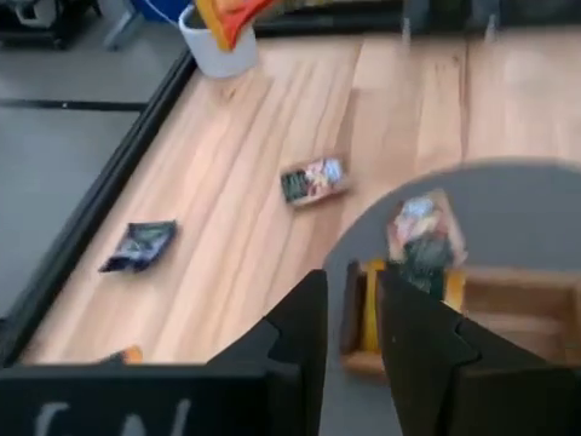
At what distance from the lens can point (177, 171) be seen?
19.25 inches

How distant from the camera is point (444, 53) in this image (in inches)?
19.69

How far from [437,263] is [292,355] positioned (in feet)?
1.01

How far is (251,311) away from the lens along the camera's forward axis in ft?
1.18

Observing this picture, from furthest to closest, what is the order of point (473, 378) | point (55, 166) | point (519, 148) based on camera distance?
point (55, 166) > point (519, 148) > point (473, 378)

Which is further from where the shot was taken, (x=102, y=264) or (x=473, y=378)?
(x=102, y=264)

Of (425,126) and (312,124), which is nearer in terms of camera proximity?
(425,126)

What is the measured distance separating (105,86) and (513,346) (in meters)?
2.60

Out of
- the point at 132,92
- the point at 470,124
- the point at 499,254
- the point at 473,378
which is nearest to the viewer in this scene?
the point at 473,378

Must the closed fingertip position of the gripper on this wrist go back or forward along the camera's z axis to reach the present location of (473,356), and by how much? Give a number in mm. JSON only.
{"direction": "back", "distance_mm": 51}

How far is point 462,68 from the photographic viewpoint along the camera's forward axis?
18.81 inches

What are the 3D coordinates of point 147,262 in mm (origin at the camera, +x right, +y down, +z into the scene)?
(-142, 44, 399)

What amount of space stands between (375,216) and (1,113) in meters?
2.73

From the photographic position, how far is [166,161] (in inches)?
19.83

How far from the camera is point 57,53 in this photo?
2.65 m

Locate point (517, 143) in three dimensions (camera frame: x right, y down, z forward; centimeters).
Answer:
(23.9, -7.8, 39.5)

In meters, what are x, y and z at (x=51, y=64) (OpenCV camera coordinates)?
(-1.514, -0.972, 2.583)

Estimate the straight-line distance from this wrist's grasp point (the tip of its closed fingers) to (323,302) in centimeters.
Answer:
2.5

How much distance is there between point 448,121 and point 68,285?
0.45 m

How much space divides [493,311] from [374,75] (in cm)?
33.8

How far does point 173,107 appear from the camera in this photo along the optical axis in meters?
0.57

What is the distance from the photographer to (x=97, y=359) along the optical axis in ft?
1.22

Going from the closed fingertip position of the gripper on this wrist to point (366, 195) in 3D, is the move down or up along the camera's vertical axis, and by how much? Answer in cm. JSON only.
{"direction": "up", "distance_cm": 4.3}

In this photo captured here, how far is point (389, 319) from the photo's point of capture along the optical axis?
0.282 ft

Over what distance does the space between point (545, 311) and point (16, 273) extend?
74.06 inches

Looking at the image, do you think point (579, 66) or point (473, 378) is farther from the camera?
point (579, 66)

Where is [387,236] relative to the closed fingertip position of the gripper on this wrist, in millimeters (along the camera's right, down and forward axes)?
(75, -2, 257)
